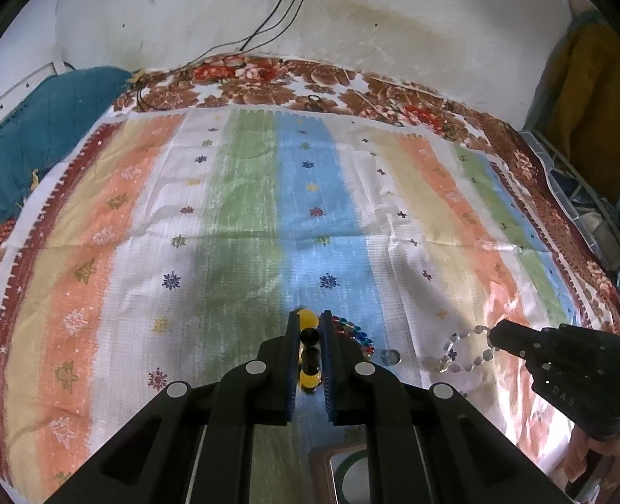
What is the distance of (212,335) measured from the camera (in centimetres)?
23.6

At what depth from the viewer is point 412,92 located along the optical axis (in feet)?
2.417

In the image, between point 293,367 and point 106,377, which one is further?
point 106,377

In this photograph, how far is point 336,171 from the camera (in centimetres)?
43.6

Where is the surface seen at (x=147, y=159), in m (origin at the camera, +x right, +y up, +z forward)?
(-0.299, 0.172, 0.377)

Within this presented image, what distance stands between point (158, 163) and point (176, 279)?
246 mm

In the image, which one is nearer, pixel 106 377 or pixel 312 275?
pixel 106 377

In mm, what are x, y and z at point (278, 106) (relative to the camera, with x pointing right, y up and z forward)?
(-80, 376, 576)

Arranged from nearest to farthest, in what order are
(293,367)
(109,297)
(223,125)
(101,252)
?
(293,367), (109,297), (101,252), (223,125)

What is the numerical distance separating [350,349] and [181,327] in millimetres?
211

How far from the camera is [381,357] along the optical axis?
0.835ft

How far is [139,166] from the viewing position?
0.365m

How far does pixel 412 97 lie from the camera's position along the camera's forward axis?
720 millimetres

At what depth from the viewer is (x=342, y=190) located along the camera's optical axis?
1.336 ft

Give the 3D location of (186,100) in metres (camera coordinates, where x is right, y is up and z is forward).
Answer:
(-0.333, 0.413, 0.540)

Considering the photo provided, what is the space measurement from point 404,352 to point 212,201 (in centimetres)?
32.5

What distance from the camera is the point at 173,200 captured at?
1.095 ft

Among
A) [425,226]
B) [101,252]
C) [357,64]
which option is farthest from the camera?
[357,64]

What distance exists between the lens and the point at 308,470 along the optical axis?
17.0cm

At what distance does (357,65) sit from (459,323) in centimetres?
86.3

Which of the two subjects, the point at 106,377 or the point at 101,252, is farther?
the point at 101,252

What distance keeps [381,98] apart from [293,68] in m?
0.302

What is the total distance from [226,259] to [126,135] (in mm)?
439
